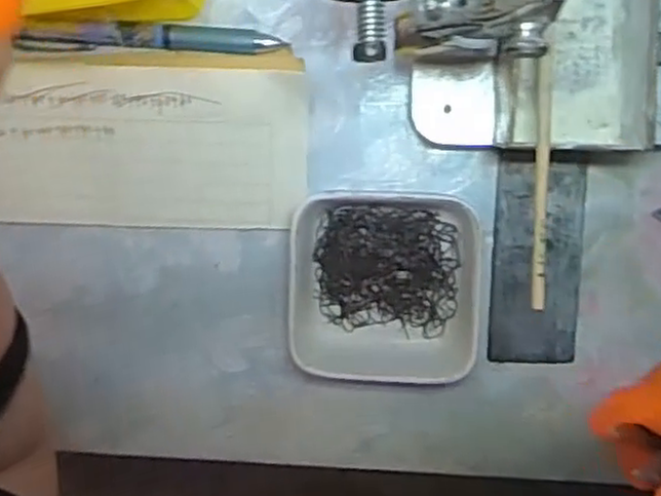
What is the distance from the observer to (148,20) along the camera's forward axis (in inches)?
12.97

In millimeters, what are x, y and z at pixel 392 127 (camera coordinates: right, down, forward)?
(28, -54, 333)

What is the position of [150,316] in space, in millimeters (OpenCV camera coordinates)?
(-87, 33, 358)

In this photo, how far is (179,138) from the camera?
13.22 inches

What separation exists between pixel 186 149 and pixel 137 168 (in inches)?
1.01

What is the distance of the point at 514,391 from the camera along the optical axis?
1.119 feet

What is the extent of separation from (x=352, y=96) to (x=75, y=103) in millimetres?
128

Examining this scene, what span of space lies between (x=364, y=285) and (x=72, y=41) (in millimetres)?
173

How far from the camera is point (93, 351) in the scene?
0.363 meters

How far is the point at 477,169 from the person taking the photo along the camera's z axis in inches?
13.08

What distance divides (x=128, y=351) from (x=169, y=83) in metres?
0.130

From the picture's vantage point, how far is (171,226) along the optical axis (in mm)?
347

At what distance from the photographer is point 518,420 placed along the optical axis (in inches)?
13.41

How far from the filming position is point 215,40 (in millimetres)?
330

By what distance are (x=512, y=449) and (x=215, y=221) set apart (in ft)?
0.565

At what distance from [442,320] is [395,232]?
4.5cm

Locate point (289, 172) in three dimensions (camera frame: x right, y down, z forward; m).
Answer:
(-0.018, -0.034, 0.336)

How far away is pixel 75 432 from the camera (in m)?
0.368
